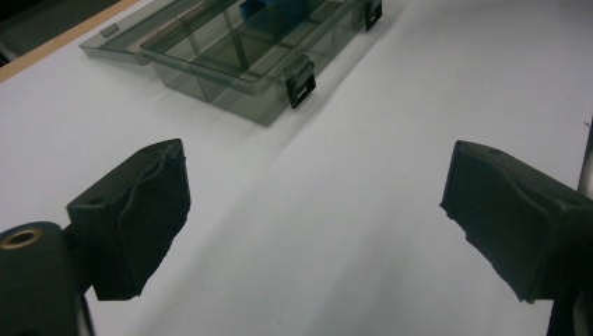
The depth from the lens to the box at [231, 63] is 25.3 cm.
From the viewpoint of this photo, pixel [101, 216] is 6.4 cm away.
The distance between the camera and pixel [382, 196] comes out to 17.6 cm.
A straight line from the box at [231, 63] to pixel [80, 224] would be 21.3 cm long.
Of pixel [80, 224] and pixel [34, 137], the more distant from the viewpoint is pixel [34, 137].
